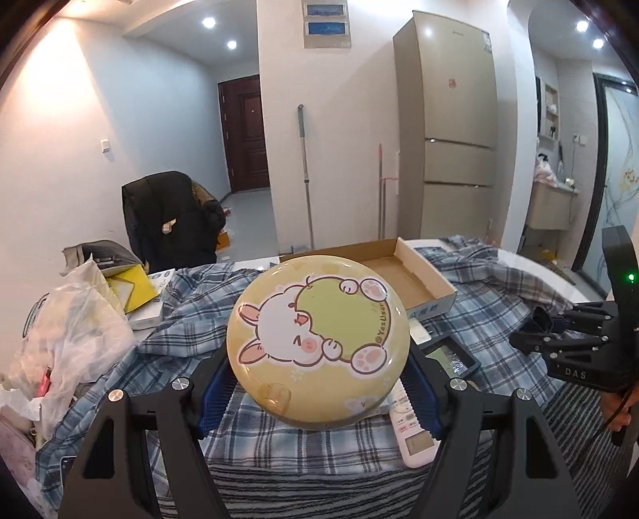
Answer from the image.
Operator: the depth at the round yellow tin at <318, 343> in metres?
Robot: 0.08 metres
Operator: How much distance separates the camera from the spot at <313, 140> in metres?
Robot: 1.51 metres
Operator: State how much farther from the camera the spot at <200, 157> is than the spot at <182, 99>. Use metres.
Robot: 0.72 metres
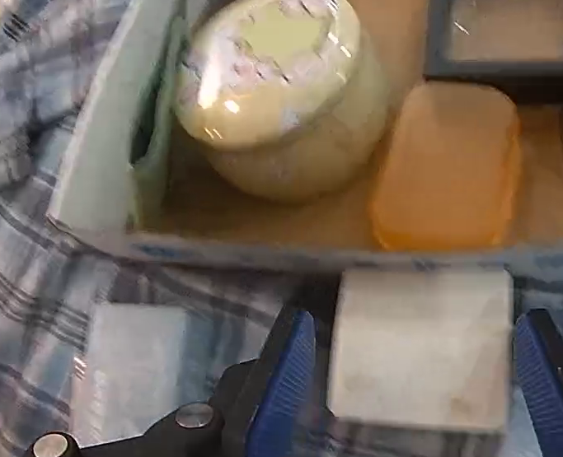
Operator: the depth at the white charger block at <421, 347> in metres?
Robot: 0.13 metres
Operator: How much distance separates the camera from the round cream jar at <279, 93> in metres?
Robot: 0.15 metres
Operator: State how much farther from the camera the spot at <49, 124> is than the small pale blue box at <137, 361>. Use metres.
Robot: 0.11 metres
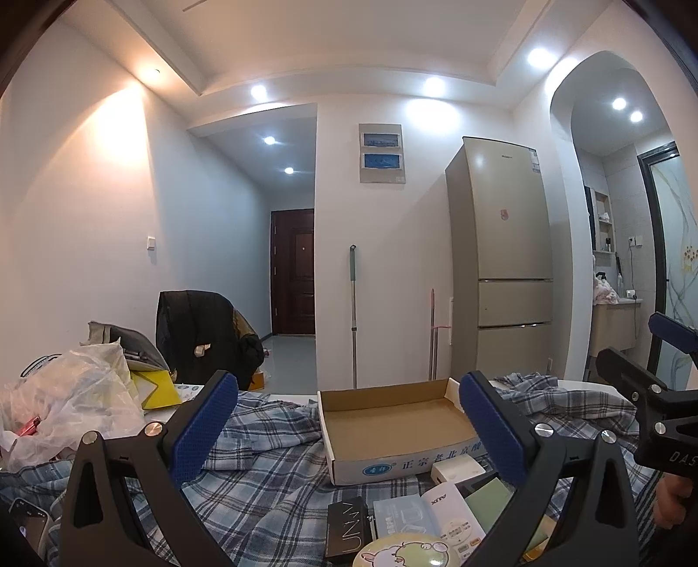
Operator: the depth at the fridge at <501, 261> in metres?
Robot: 1.24 metres
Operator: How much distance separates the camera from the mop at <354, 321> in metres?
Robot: 1.77 metres
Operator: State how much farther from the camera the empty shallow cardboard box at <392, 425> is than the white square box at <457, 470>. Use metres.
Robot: 0.14 metres
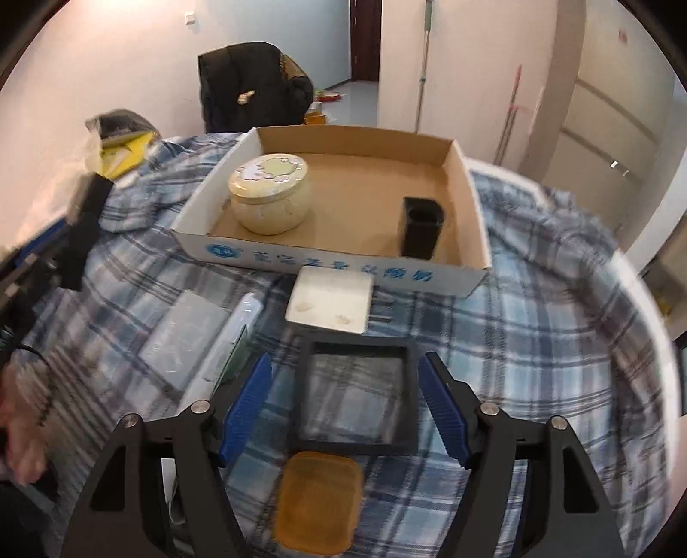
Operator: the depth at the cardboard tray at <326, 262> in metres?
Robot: 0.17 metres
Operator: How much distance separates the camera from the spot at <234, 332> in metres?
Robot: 0.16 metres
